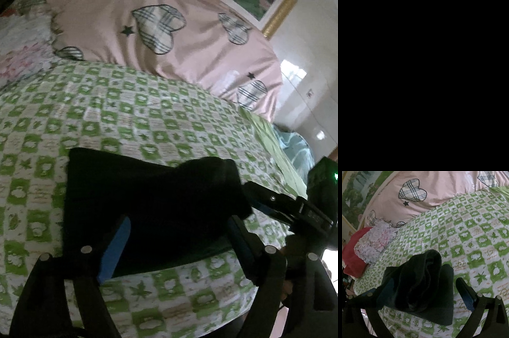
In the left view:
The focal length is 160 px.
[request] What's the depth of the green-and-white checked bedsheet at (135, 117) in this frame (cm)?
[reply] 37.4 cm
[request] Find the real distance, not the image one, between the green-and-white checked bedsheet at (135, 117) and the spot at (126, 153). Give it in cm.
[reply] 12.8 cm
[request] Work out how far the spot at (151, 70) is from the camera's viewpoint. Give it in cm.
[reply] 50.1 cm
[request] Along the viewing direction, how far away is the spot at (210, 56) (cm)?
[reply] 51.5 cm
[request] Find the distance between the spot at (171, 57) and the camera. Give it in cm.
[reply] 46.2 cm
[request] What's the distance to the spot at (126, 153) from the camera position (cm)?
[reply] 29.2 cm
